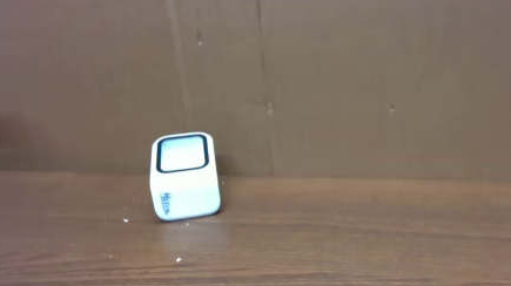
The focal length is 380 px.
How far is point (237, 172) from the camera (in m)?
0.669
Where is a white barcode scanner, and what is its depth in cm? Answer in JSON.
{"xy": [185, 183], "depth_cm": 51.0}
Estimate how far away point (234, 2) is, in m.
0.551
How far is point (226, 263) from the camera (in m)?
0.432
